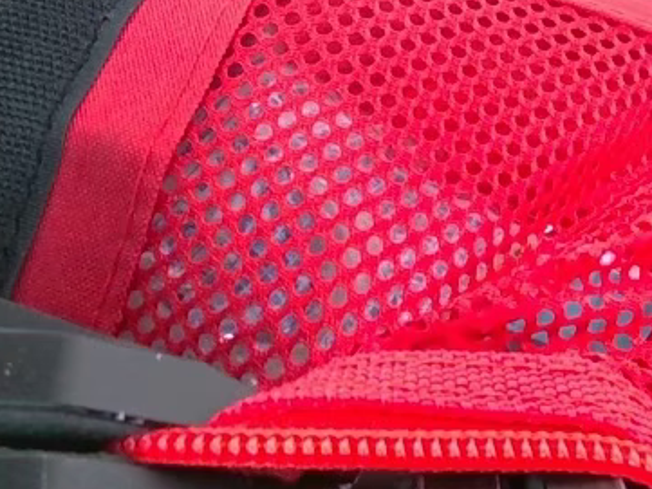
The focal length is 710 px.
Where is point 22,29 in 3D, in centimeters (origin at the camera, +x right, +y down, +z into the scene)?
(-4.2, -3.0, 10.8)

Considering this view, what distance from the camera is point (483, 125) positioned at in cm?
11.5

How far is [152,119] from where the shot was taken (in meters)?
0.109

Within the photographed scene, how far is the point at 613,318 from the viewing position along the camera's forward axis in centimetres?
9.7

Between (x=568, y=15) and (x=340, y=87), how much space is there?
0.151 feet

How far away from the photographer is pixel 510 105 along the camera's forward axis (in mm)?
118

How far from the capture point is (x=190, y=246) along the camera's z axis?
0.105 metres

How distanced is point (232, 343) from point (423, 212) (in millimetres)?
35

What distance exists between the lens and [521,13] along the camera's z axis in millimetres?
126

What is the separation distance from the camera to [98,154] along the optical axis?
4.20 inches

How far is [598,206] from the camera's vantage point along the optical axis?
0.362 ft

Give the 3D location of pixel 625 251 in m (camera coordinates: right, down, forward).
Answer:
(0.045, 0.001, 0.102)

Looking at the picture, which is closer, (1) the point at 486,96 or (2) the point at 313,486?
(2) the point at 313,486

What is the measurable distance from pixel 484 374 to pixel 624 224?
1.99 inches

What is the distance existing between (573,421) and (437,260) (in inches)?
1.81

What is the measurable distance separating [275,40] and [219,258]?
36 millimetres

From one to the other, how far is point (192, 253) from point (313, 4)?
0.148 ft

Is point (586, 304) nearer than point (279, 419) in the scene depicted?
No

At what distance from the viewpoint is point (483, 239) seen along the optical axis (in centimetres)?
10.7

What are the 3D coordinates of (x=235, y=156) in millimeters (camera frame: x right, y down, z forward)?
(-13, -13, 109)
